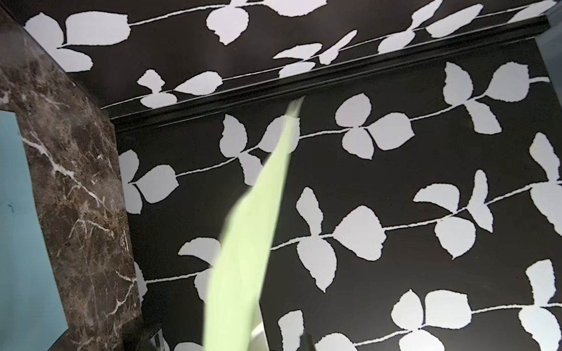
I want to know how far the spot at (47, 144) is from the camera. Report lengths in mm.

approx. 347 mm

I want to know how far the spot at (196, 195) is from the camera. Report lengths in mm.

approx. 741 mm

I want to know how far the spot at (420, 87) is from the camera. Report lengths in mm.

approx. 865 mm

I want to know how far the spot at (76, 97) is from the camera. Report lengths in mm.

approx. 468 mm

